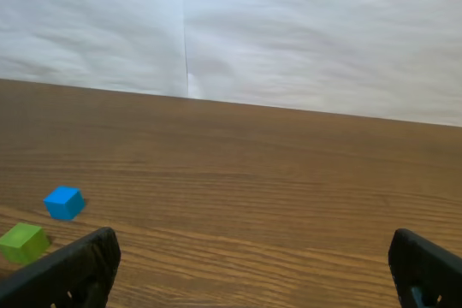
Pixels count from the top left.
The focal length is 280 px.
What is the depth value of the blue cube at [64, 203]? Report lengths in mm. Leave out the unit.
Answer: 312
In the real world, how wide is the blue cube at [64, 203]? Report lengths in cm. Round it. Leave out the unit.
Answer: 4
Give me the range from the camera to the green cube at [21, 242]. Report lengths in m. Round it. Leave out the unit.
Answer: 0.26
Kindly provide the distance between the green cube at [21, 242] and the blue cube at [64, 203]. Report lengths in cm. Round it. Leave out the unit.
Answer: 6
